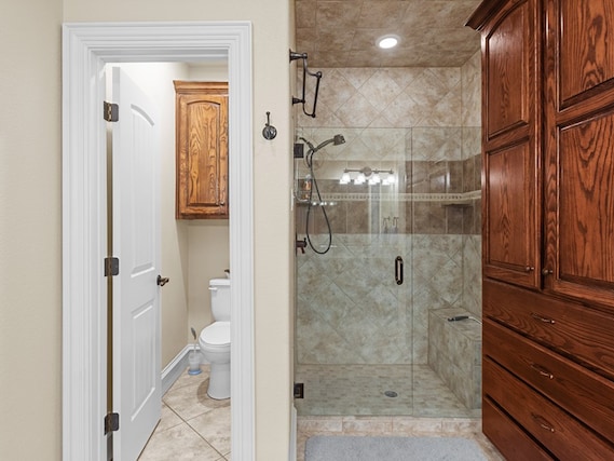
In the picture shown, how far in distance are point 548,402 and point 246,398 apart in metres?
1.21

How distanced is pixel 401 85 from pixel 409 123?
13.8 inches

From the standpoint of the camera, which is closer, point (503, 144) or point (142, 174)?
point (503, 144)

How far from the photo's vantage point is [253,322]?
1500 mm

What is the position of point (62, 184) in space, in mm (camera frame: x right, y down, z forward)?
(-1047, -198, 1493)

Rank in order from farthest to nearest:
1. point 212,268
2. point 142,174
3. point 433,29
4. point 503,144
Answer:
point 212,268
point 433,29
point 142,174
point 503,144

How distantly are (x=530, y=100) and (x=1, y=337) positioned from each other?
2164 mm

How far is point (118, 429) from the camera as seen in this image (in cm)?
168

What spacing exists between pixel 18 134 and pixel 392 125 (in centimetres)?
275

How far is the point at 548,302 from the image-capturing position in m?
1.40

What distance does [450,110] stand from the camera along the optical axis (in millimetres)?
3251

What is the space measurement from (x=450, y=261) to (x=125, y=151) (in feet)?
8.26

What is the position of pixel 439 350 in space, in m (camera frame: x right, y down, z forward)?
(1.00, 0.91, 2.69)

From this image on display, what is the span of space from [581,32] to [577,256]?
2.50 feet

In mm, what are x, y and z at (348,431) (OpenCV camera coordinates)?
(260, 1276, 2246)

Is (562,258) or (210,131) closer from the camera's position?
(562,258)

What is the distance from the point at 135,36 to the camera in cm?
150

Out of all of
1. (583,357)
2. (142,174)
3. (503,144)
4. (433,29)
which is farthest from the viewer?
(433,29)

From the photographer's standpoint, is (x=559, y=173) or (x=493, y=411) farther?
(x=493, y=411)

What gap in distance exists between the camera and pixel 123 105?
1.77 m

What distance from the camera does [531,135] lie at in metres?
1.46

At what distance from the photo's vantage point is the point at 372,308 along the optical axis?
2.79 meters

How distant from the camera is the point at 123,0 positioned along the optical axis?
1502mm
